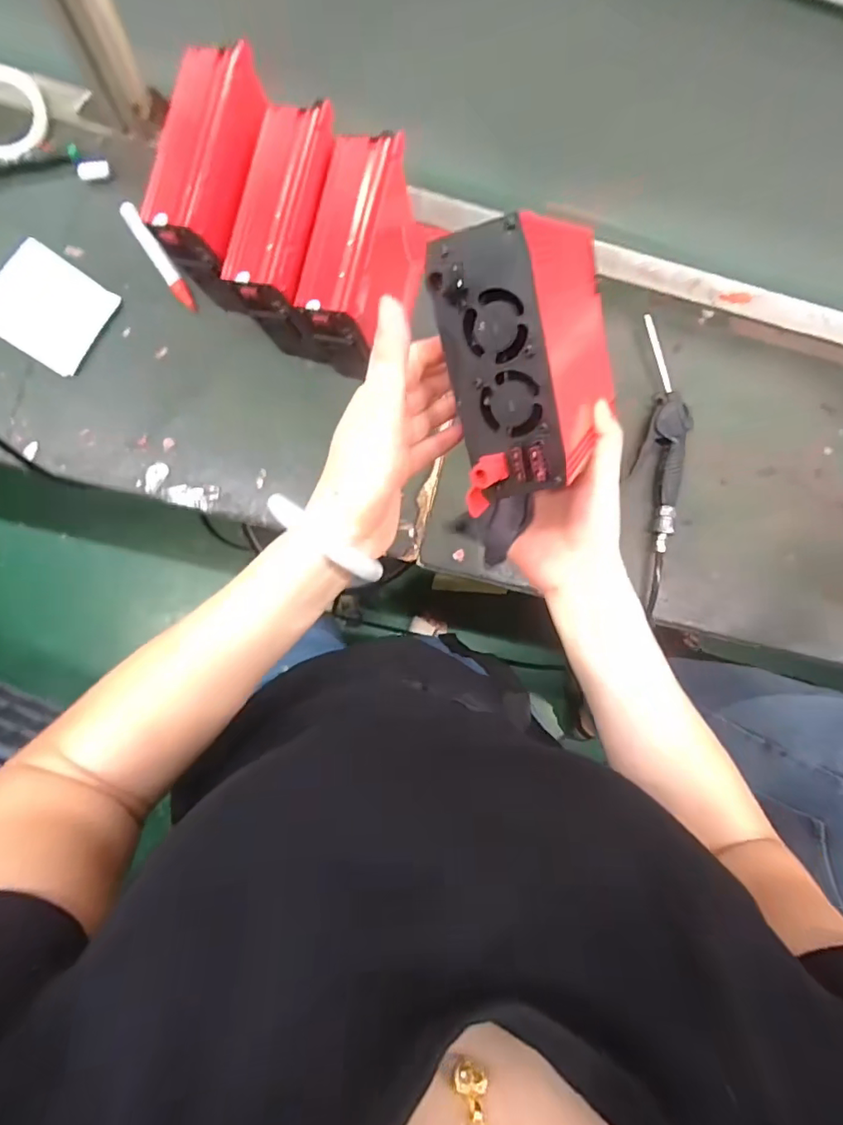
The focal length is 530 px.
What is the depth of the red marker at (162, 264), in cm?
59.8
